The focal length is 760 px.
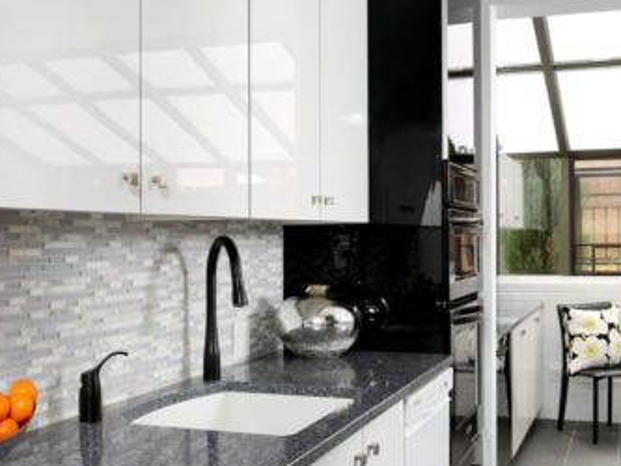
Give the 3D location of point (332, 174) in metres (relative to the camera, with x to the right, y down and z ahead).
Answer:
(0.08, -0.19, 2.56)

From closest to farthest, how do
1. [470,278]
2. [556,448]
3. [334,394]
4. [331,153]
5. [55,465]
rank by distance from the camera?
[55,465]
[334,394]
[331,153]
[470,278]
[556,448]

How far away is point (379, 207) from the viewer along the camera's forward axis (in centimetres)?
285

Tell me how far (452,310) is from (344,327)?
43 centimetres

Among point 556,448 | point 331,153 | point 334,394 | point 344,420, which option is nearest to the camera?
point 344,420

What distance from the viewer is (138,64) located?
1.63 meters

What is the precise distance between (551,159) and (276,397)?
499 centimetres

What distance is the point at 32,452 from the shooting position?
160 cm

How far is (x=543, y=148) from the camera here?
645 cm

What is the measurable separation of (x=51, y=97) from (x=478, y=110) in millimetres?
2209

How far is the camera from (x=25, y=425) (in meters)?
1.41

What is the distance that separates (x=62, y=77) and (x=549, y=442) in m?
4.33

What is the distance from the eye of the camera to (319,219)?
2.47m

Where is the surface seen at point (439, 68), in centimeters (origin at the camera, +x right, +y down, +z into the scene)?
(48, -61, 285)

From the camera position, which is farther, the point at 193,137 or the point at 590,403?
the point at 590,403

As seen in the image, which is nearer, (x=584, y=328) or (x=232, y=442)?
(x=232, y=442)

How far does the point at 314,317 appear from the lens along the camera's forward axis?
2642 mm

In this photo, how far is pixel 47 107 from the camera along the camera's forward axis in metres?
1.39

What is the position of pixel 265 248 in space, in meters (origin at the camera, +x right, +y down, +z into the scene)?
(-0.16, 0.06, 2.94)

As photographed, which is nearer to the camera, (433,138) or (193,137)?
(193,137)

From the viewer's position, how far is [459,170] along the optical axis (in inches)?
116

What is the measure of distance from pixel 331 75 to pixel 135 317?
1022 millimetres

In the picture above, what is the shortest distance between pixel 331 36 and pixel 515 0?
1.22 m
